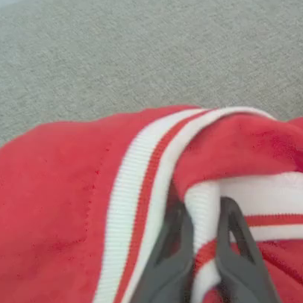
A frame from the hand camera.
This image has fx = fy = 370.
Work out how far point 213,90 is from the camera's viewpoint. Use a full sentence.
The depth of point 213,90 is 8.4 inches.
Could you estimate how far point 294,54 is from the camera? Use a full sentence.
The camera sees point 294,54 at a depth of 9.0 inches.
So which is further, point 192,46 or point 258,102? Use a full sentence.
Seen from the camera, of point 192,46 and point 258,102 the further one is point 192,46.
distance camera point 99,37
Use a full sentence.
Point 99,37 has a depth from the camera of 10.0 inches.
what depth is point 206,78 at
Use a full sentence.
Measured from the camera, point 206,78 is 8.7 inches away.
Tell me the distance from the viewpoint to point 37,96. Use a full sentence.
The estimated depth of point 37,96 from the camera is 8.8 inches.
